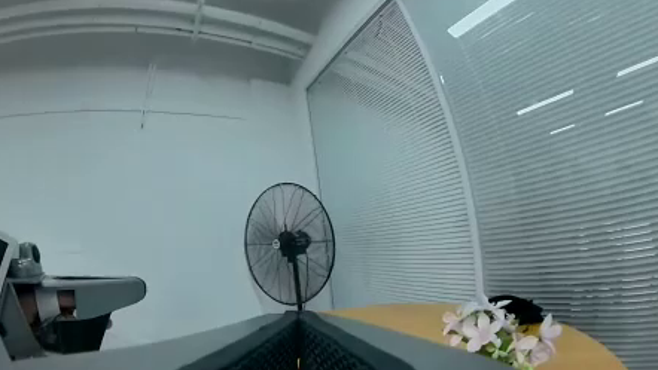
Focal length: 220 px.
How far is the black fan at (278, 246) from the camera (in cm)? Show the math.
Real span ~ 56.5 cm
Edges: (246, 246), (334, 246)
Apparent span = 334 - 246 = 88 px
Depth = focal length * real span / apparent span = 220 * 56.5 / 88 = 141.2 cm
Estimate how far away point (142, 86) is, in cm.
161.7
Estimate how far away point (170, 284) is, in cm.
140.7
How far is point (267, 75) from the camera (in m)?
2.19
